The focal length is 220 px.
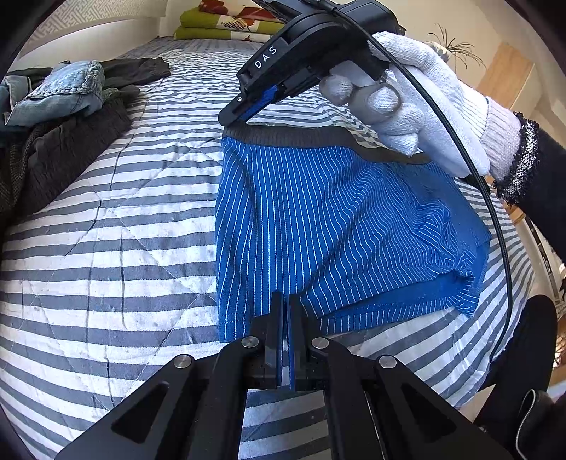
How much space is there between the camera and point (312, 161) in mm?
206

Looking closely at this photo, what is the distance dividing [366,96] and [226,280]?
161 millimetres

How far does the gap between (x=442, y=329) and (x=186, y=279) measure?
0.216 m

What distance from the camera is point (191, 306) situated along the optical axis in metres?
0.119

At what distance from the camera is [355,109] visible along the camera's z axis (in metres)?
0.142

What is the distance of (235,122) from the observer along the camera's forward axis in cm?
20.5

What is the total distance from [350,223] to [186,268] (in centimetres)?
12.9

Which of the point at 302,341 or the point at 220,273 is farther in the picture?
the point at 220,273

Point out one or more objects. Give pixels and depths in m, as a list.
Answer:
- grey-and-white striped quilt (106, 248): 0.119 m
- dark grey waistband (318, 136): 0.232 m

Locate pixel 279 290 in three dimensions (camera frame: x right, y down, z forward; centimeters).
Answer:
(-0.3, 3.1, 13.5)

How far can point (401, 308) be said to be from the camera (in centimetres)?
14.9

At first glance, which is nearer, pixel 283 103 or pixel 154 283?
pixel 154 283

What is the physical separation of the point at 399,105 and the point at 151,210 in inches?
7.98

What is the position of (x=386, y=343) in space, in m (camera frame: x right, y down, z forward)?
(0.074, 0.075, 0.135)

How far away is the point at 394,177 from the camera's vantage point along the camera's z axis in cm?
23.0

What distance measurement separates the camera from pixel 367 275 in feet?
0.507

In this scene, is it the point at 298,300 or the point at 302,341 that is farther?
the point at 298,300

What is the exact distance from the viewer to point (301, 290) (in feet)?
0.449
